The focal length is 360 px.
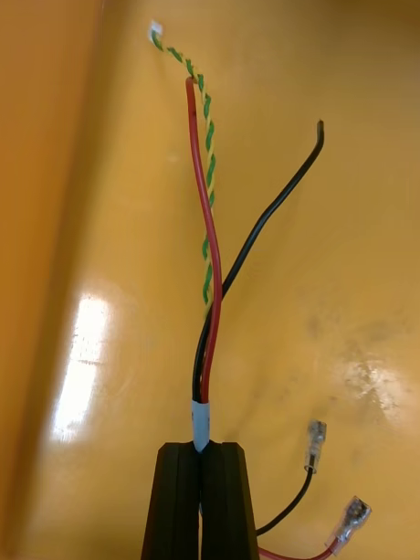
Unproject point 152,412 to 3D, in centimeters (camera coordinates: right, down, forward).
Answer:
(-2.6, 6.0, 16.3)

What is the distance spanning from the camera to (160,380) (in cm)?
15.8

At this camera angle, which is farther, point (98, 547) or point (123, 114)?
point (98, 547)

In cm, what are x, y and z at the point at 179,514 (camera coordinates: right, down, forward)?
(-0.7, 5.2, 8.0)

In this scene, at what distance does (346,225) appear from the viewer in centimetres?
14.4

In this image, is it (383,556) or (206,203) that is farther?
(383,556)

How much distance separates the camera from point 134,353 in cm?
15.4

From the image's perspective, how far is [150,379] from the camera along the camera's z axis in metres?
0.158

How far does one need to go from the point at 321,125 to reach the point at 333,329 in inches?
3.25

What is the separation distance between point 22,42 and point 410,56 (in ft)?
0.413

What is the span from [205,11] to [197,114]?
32 millimetres

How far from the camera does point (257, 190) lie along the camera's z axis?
5.42 inches

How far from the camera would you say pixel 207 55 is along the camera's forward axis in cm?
12.3

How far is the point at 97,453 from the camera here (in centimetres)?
16.8

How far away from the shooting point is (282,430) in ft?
0.558

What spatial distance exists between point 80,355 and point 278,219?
0.327 feet

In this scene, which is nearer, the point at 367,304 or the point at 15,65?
the point at 15,65

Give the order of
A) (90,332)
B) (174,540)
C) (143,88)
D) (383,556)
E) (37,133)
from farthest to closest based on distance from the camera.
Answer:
(383,556)
(90,332)
(143,88)
(37,133)
(174,540)

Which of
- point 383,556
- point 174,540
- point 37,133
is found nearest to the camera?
point 174,540

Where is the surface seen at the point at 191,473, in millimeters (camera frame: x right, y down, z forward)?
(-5, 50, 93)

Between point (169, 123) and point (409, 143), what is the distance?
90 mm

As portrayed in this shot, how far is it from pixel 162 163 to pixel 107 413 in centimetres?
11.1

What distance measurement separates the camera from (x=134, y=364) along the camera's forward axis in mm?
155
